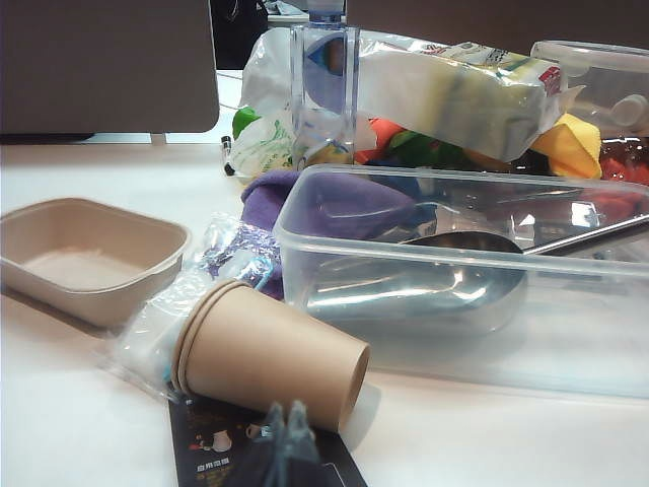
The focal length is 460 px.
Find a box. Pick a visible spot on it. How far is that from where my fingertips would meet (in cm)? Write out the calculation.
Where the fingertips would meet: at (288, 429), depth ≈ 9.5 cm
Box: at (544, 322), depth ≈ 28.6 cm
Ahead = object depth - fingertip depth = 28.6 - 9.5 = 19.1 cm
Right of the fingertips ≈ 13.9 cm
Down from the fingertips ≈ 1.0 cm
Total distance = sqrt(ahead^2 + right^2 + down^2) = sqrt(19.1^2 + 13.9^2 + 1.0^2) = 23.6 cm
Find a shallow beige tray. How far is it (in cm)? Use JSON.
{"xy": [91, 259], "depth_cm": 44.0}
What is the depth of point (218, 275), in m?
0.359
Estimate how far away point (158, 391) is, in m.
0.298
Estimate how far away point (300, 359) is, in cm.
25.3
